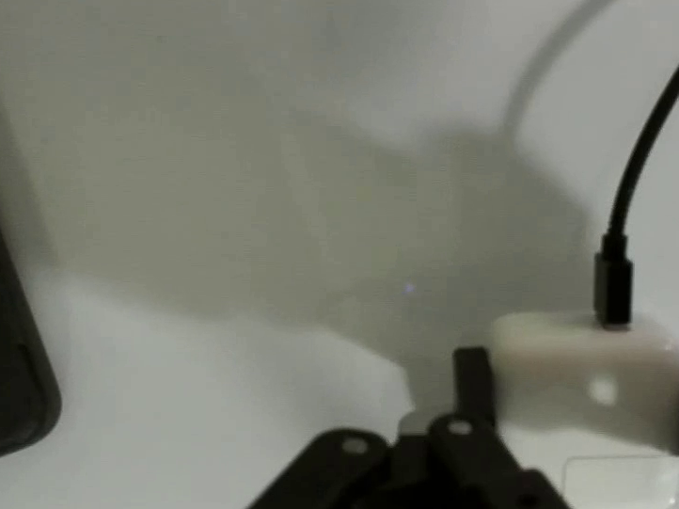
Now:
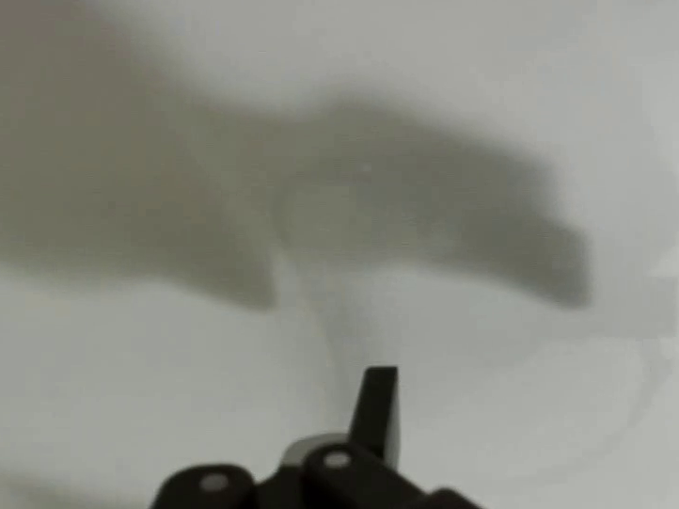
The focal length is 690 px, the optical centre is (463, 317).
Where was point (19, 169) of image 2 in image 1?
out of view
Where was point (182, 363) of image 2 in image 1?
out of view
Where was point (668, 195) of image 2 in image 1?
out of view
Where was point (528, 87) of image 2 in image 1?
out of view
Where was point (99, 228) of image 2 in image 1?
out of view
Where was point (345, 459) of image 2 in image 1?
on the gripper
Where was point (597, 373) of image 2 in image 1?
out of view
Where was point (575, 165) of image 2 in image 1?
out of view
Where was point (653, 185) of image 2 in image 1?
out of view
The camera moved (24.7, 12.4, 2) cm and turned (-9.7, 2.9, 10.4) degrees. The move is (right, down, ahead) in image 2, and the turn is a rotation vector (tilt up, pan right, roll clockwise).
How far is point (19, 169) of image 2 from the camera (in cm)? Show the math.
In image 1: out of view, so can't triangulate
Depth by eye: about 19.5 cm
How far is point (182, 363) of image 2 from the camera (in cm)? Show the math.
In image 1: out of view, so can't triangulate
Depth by eye: about 20.8 cm
